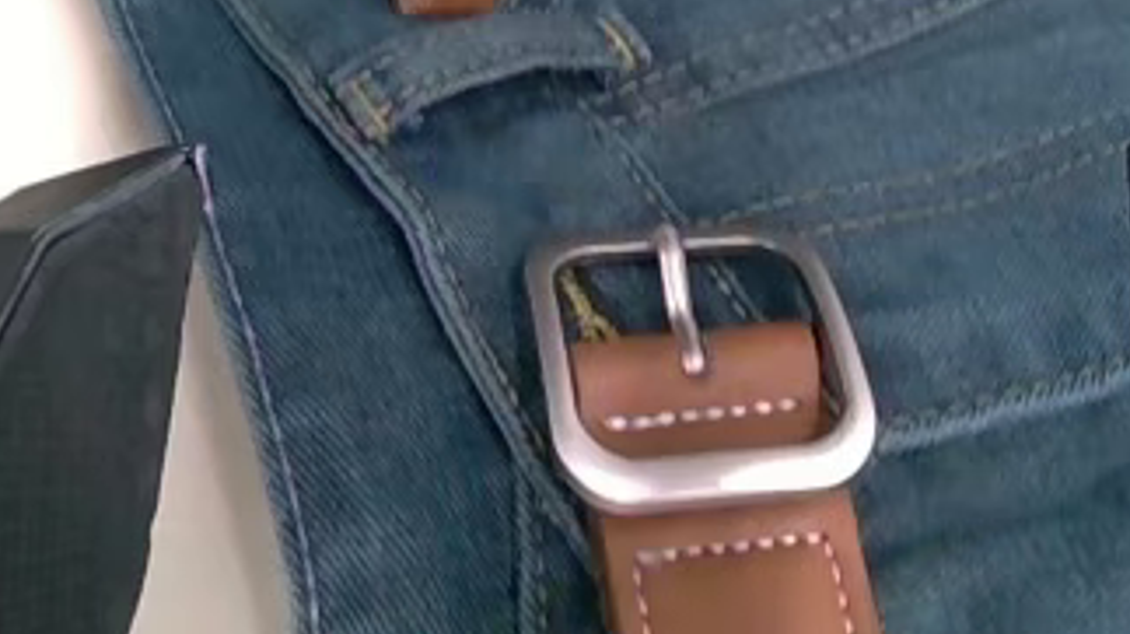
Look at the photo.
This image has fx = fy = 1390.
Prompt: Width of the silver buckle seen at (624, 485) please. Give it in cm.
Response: 3.9 centimetres

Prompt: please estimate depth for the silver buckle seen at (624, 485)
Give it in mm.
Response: 157 millimetres

